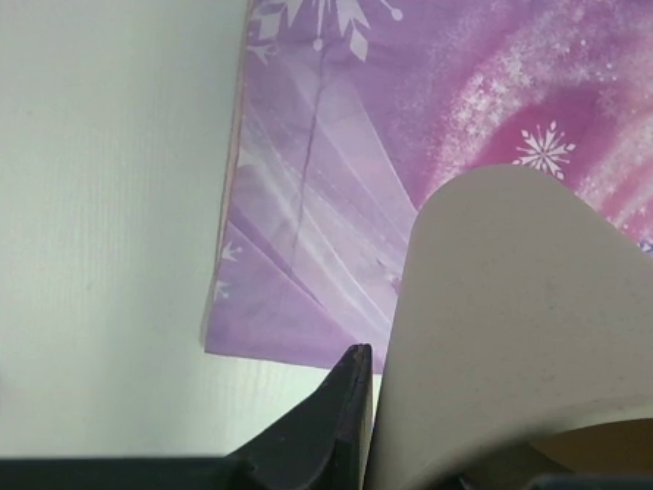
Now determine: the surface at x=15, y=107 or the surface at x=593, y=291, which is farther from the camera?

The surface at x=15, y=107

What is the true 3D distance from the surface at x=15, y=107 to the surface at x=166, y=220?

104 mm

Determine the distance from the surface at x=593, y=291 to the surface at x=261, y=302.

306 mm

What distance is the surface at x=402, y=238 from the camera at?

389 mm

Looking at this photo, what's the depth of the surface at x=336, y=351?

403 mm

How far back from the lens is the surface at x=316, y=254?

387 mm

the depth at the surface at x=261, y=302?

392 mm

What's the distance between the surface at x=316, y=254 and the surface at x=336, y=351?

72 mm

